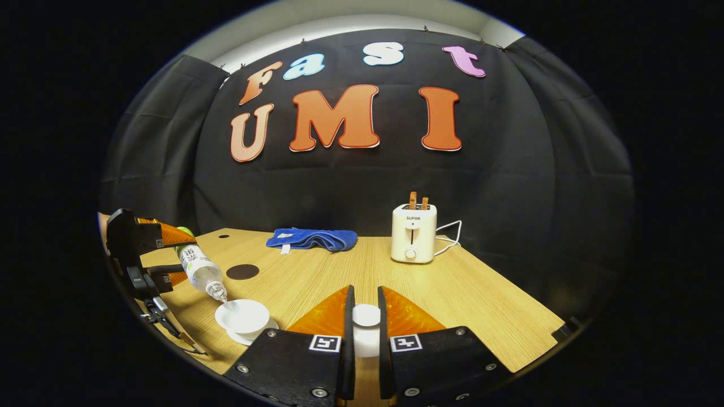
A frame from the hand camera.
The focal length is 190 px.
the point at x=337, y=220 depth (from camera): 0.747 m
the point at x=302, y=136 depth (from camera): 0.674 m
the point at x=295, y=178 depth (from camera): 0.724 m
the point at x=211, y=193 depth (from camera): 0.800 m
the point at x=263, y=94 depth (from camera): 0.658 m
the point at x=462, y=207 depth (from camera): 0.623 m
